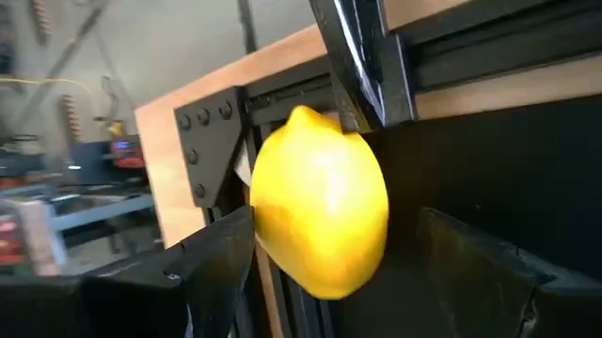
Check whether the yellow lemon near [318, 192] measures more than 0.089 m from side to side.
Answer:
no
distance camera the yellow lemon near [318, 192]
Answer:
0.102 m
